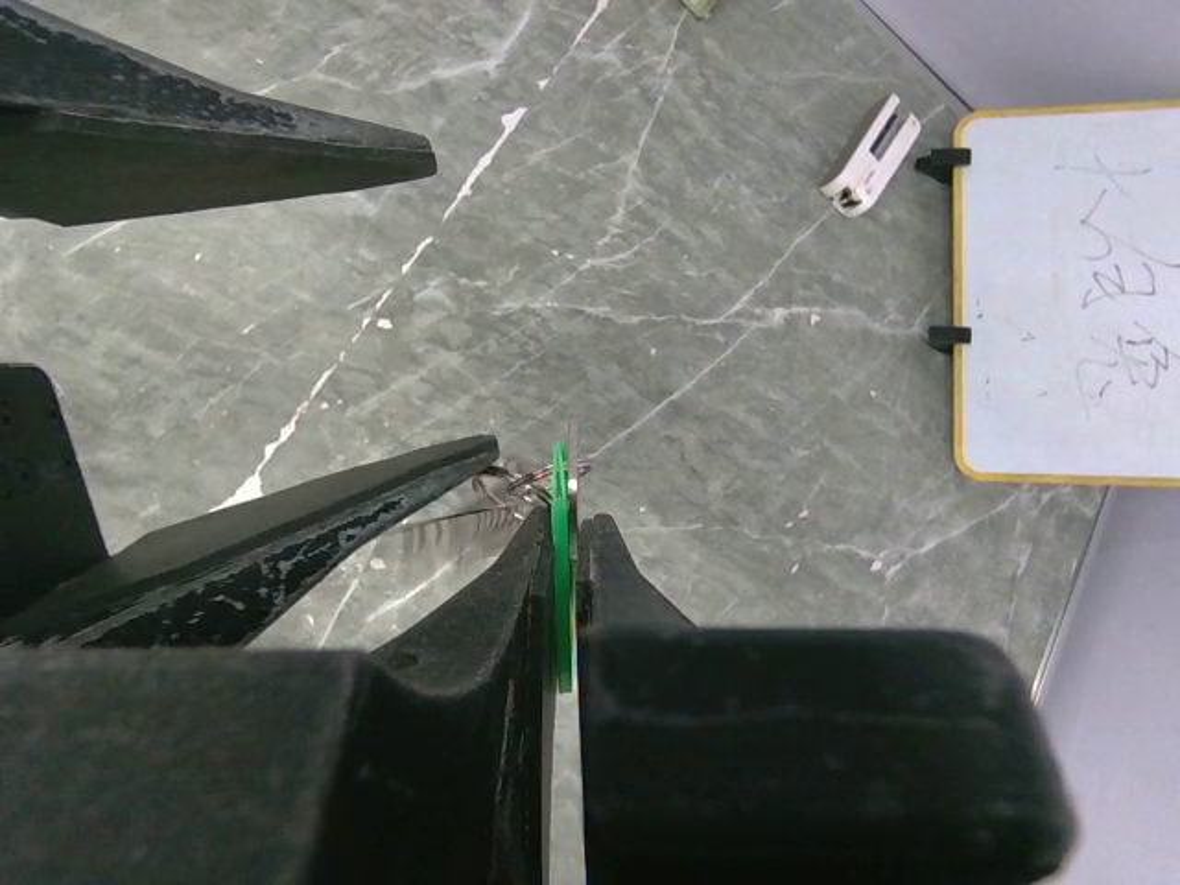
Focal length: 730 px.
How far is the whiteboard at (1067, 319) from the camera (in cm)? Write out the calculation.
Actual span ≈ 29.3 cm
Edge pixels: (1067, 109), (1067, 480)
Span in the image = 480 - 109 = 371 px
Distance from the camera = focal length * actual span / span in the image = 730 * 29.3 / 371 = 57.7 cm
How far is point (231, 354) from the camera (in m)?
0.402
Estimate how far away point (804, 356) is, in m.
0.545
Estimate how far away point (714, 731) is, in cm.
3.2
